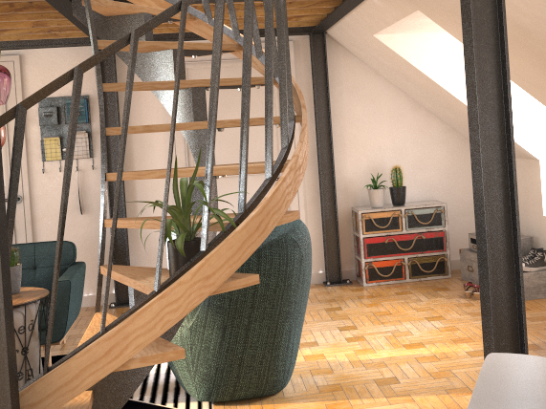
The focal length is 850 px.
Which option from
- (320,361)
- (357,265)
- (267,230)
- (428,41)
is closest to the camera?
(267,230)

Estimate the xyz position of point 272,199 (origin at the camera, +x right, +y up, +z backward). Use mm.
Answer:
(-3, 25, -3752)

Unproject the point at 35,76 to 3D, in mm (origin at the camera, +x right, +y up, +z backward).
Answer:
(-2119, 1151, -7727)

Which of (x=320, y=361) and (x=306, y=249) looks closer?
(x=306, y=249)

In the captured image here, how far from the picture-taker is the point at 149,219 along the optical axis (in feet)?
13.7

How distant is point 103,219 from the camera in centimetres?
434

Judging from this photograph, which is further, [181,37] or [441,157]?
[441,157]

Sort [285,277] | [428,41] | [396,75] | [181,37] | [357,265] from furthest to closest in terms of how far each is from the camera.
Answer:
[357,265] > [396,75] > [428,41] > [285,277] > [181,37]

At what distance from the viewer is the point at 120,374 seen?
12.7 feet

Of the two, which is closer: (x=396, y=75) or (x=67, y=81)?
(x=67, y=81)

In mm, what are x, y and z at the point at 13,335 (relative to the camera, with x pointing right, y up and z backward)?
(-934, -470, -3219)

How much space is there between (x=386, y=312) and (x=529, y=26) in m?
3.03

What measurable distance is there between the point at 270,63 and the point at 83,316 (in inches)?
167

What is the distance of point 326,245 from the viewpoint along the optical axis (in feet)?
26.1

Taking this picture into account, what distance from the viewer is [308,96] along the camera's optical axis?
7.94 meters

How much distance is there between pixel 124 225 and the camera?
424cm

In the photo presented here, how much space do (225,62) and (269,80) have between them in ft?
13.2

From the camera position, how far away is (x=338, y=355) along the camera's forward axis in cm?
559

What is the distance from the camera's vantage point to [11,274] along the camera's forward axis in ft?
17.4

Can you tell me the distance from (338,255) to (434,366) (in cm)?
291

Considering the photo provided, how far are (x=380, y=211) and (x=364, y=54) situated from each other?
144 centimetres

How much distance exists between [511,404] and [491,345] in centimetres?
104

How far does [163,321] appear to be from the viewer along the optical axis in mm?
3421
